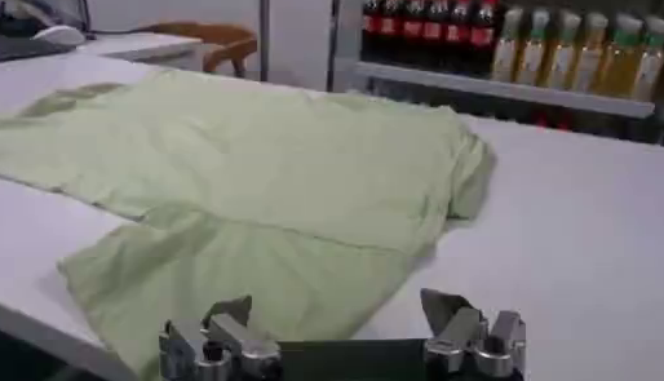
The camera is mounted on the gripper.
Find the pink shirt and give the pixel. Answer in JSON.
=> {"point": null}
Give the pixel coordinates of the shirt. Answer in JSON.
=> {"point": [259, 162]}
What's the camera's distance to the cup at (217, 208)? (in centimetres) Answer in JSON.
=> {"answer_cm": null}
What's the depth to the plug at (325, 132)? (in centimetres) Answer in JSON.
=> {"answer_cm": null}
